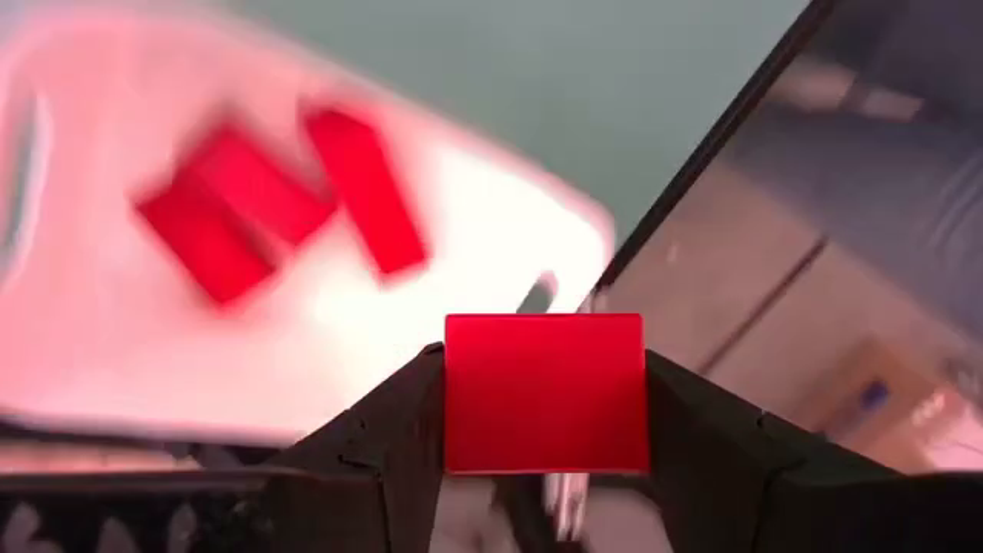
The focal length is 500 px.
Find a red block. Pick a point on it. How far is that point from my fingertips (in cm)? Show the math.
Where the fingertips would meet: at (541, 367), depth ≈ 11.0 cm
Red block: at (547, 392), depth ≈ 9.0 cm
Ahead = object depth - fingertip depth = 9.0 - 11.0 = -2.0 cm
Right of the fingertips ≈ -0.1 cm
Down from the fingertips ≈ 0.1 cm
Straight-line distance = √(ahead² + right² + down²) = √((-2.0)² + (-0.1)² + 0.1²) = 2.0 cm
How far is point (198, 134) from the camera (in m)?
0.20
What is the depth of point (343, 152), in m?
0.21
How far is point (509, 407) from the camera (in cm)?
8.9
